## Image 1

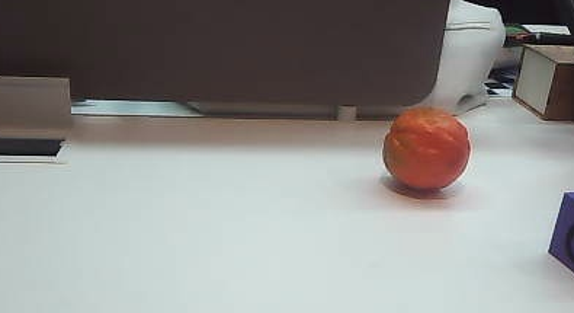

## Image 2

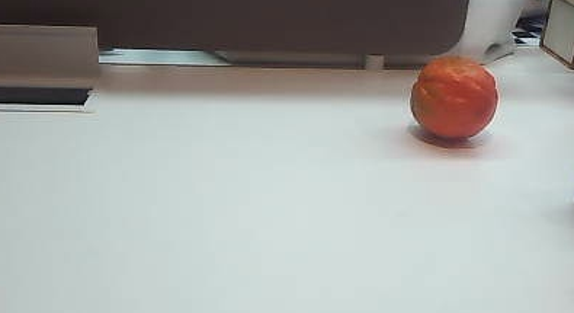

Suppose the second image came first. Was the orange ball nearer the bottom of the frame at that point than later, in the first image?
no
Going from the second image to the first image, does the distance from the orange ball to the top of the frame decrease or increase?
increase
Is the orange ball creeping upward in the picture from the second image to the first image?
no
